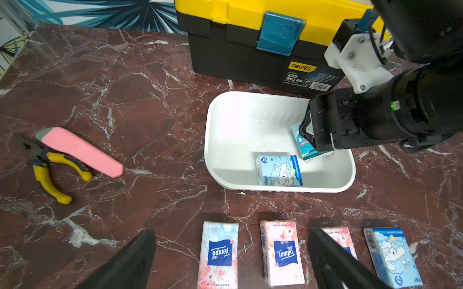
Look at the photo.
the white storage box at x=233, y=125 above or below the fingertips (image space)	above
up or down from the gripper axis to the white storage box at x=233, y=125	down
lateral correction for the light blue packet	right
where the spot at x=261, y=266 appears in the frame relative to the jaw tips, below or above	below
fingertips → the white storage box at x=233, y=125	0.258 m
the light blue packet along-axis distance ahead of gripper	0.167 m
